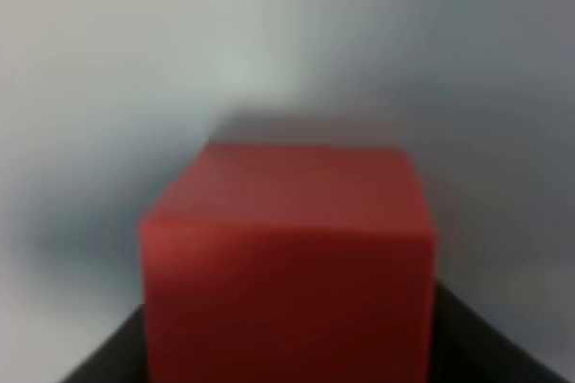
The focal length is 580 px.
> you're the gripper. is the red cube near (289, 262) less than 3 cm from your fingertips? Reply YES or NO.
NO
